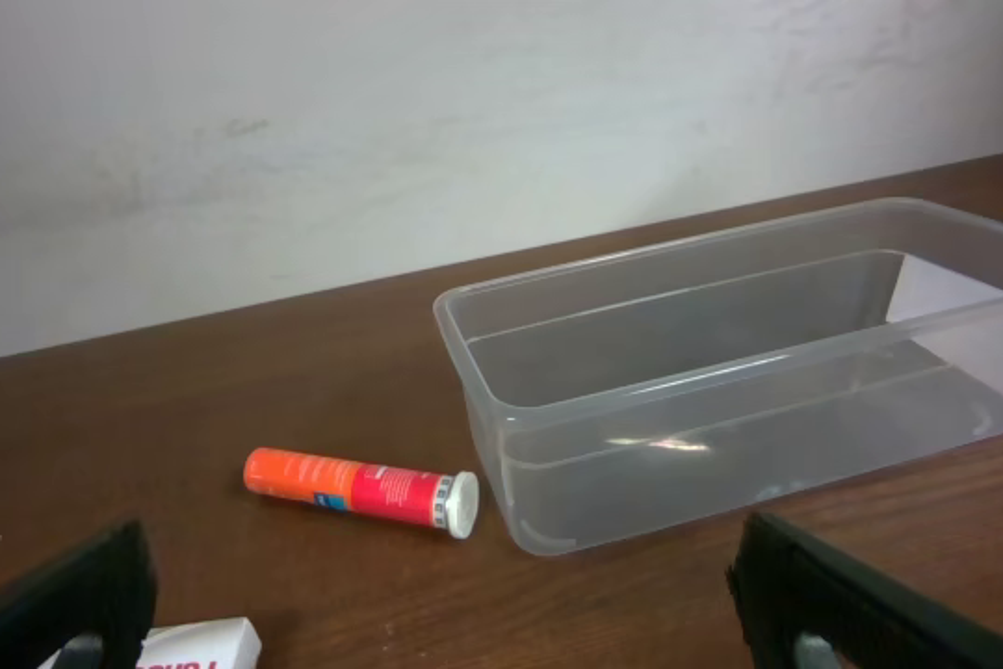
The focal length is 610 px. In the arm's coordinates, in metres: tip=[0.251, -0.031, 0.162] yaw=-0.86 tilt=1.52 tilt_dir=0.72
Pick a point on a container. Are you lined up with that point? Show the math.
Container: pixel (704, 372)
Where the gripper would land if lowered straight down: below the picture
Offset right in the picture ≈ 0.104 m
Offset up in the picture ≈ 0.159 m
Picture right, in the arm's axes = (cos(yaw), sin(yaw)) = (cos(-0.86), sin(-0.86)) = (0.652, -0.758)
Picture up, in the arm's axes = (-sin(yaw), cos(yaw)) = (0.758, 0.652)
Move = offset right × picture right + offset up × picture up = 0.104 × (0.652, -0.758) + 0.159 × (0.758, 0.652) = (0.188, 0.025) m
Target = tip + move = (0.251, -0.031) + (0.188, 0.025) = (0.439, -0.006) m
Distance to move = √(0.188² + 0.025²) = 0.190 m
Lined up (within 0.02 m)? 0.190 ≥ 0.02, so no
